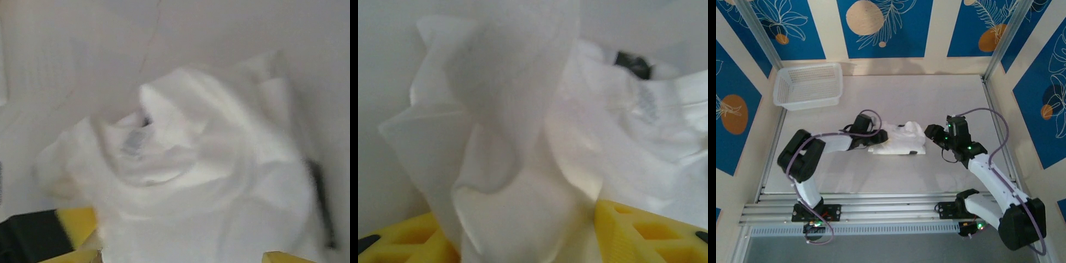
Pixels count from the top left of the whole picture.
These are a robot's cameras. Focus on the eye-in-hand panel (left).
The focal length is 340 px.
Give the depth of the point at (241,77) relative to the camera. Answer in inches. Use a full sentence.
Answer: The distance between the lens and the point at (241,77) is 8.4 in.
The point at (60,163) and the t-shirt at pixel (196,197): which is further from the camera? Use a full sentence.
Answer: Seen from the camera, of the point at (60,163) and the t-shirt at pixel (196,197) the further one is the point at (60,163).
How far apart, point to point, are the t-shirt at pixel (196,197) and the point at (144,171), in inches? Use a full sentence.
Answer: The direct distance between the t-shirt at pixel (196,197) and the point at (144,171) works out to 2.0 in.
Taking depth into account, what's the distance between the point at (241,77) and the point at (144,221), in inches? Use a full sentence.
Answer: The estimated distance from the point at (144,221) to the point at (241,77) is 4.9 in.
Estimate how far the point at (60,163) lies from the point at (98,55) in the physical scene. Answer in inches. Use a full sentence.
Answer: The straight-line distance between the point at (98,55) and the point at (60,163) is 5.2 in.
